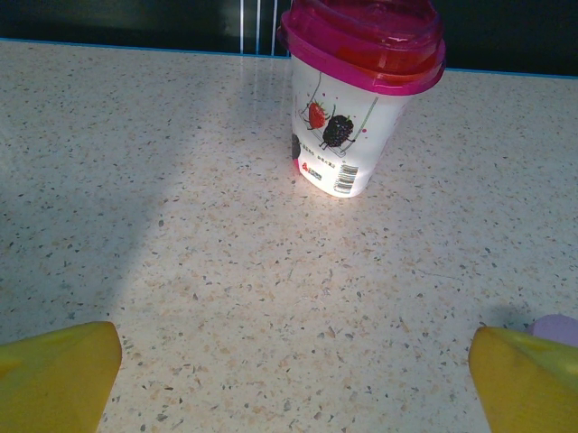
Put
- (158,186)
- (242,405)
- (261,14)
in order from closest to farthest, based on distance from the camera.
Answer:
(242,405) → (158,186) → (261,14)

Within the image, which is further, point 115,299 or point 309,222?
point 309,222

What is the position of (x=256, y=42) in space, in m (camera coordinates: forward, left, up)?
(0.414, 0.038, 0.205)

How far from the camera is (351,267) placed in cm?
21.1

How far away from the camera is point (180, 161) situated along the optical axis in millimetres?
260

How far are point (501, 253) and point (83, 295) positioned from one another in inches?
9.94

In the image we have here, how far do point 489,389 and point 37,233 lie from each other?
0.763ft

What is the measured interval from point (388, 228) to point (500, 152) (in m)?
0.158

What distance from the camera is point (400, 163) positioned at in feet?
0.934

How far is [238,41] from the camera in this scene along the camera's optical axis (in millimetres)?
413

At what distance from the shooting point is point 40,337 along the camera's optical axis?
76 mm

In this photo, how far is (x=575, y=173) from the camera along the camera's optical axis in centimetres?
30.1

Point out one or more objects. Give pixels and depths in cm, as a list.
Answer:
- pink-lidded yoghurt cup (356, 99): 18.3 cm
- purple case (556, 325): 18.4 cm

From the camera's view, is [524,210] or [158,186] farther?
[524,210]

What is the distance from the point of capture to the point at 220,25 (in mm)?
399

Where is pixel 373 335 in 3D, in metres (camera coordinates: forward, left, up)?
(0.183, -0.044, -0.062)

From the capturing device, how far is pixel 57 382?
0.068 m

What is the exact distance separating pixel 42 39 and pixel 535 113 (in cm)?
54.9
